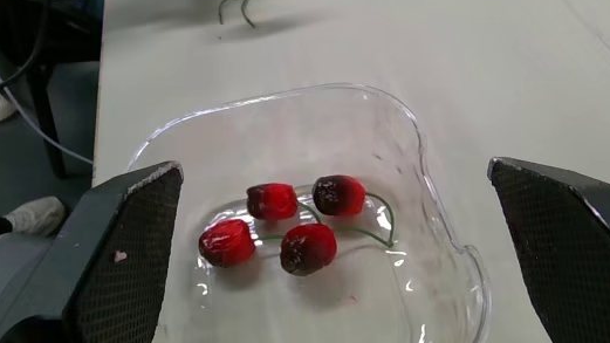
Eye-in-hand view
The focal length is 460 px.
(1) width of the red cherry at 227,245?
Solution: 2.9 centimetres
(2) Checking: how far is the thin stem at 391,215 from the red cherry at 227,245?
Solution: 10.0 centimetres
(3) Estimate the distance between the camera and the thin stem at 391,215.
Solution: 28.1 centimetres
